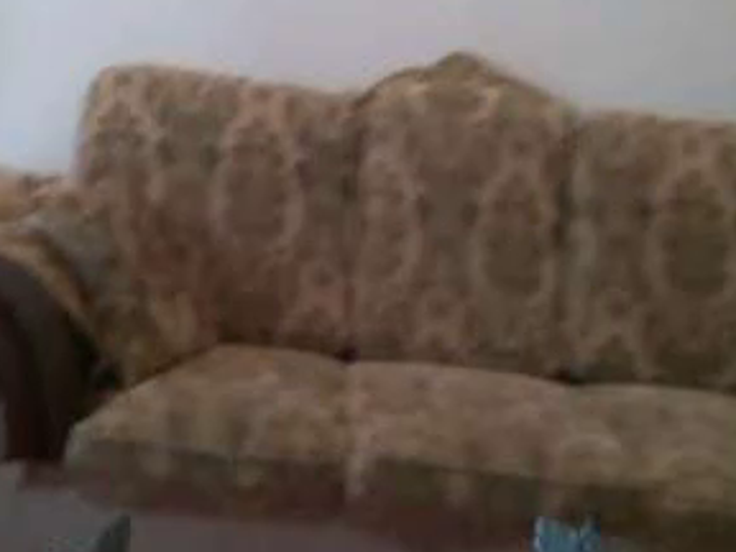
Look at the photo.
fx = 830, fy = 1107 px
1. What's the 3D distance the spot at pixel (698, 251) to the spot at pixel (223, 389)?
approximately 125 cm
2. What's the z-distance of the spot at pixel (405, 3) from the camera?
approximately 244 cm
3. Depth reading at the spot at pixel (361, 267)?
approximately 217 cm
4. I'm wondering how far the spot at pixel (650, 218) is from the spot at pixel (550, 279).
approximately 27 cm
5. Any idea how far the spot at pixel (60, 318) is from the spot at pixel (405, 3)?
approximately 129 cm
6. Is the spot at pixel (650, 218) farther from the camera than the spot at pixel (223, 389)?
yes
